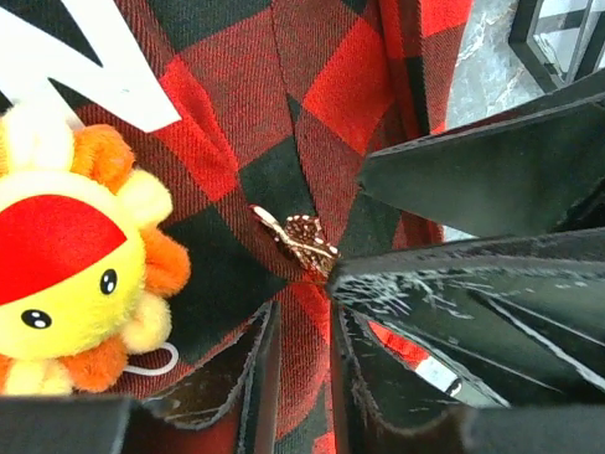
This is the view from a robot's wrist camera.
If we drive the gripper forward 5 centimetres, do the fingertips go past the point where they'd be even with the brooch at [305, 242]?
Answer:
Yes
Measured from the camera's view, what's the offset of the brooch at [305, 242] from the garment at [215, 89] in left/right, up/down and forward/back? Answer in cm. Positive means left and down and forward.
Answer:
[-2.5, 4.2, 2.6]
